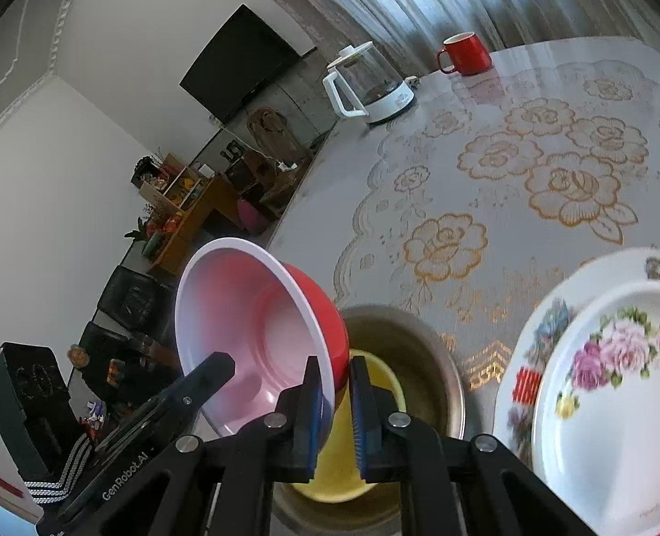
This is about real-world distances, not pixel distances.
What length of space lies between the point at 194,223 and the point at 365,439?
2.87 metres

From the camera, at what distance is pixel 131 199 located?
2504mm

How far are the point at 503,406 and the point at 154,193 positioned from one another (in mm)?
3202

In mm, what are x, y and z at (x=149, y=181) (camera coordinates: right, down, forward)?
(-1964, -971, 2555)

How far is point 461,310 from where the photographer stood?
21.4cm

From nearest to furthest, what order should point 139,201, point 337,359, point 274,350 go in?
point 337,359 → point 274,350 → point 139,201

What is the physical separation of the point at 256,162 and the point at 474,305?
2505 mm

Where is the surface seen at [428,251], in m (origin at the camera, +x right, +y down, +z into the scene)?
(0.099, -0.018, 0.274)

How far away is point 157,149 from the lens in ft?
8.72

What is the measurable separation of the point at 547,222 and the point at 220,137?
274.1 cm

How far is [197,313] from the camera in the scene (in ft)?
0.52

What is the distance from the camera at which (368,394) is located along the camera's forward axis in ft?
0.28

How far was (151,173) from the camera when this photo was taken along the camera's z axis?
2.60 metres

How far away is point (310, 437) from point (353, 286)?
25.2 centimetres

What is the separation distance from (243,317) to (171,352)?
2422 millimetres

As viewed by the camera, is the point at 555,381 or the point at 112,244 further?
the point at 112,244

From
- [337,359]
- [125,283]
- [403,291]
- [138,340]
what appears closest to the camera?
[337,359]

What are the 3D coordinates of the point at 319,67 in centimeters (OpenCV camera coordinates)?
(-7.4, -138.2, 160.7)

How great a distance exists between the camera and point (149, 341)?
2.00 metres

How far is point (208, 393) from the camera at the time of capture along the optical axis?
5.33 inches

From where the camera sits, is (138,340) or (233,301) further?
(138,340)

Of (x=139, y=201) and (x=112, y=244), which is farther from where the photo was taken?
(x=139, y=201)

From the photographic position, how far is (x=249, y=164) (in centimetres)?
236.9
